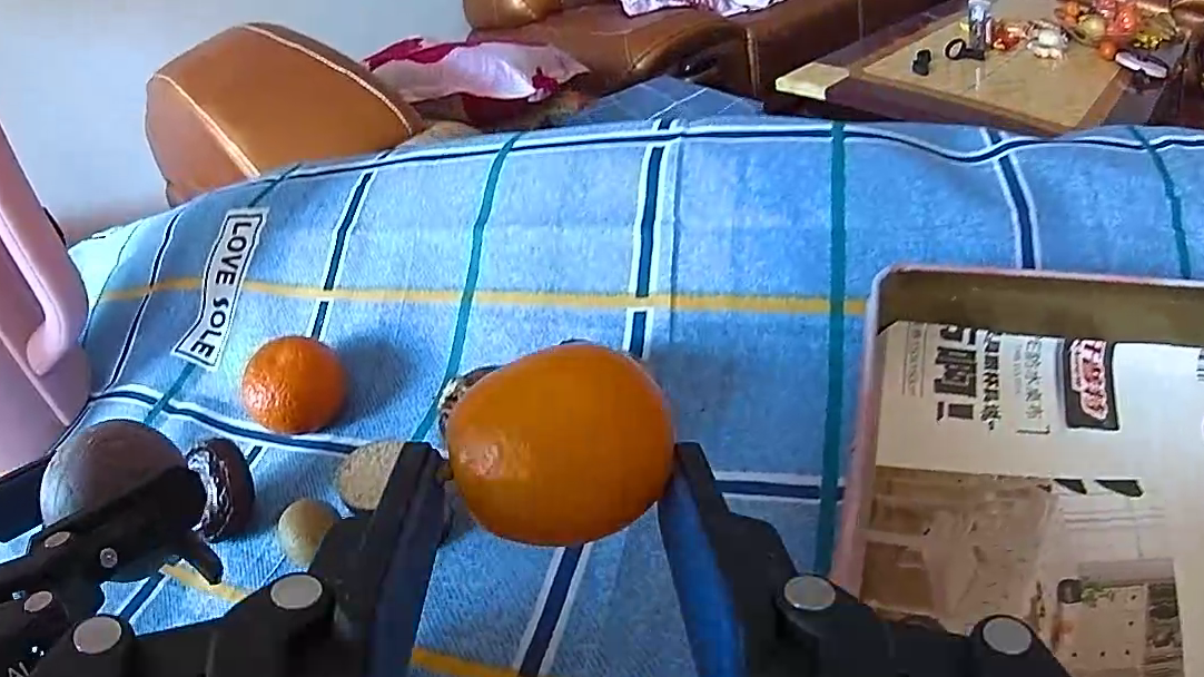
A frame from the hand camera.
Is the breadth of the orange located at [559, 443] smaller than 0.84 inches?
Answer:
no
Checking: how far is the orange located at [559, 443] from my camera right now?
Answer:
roughly 4 inches
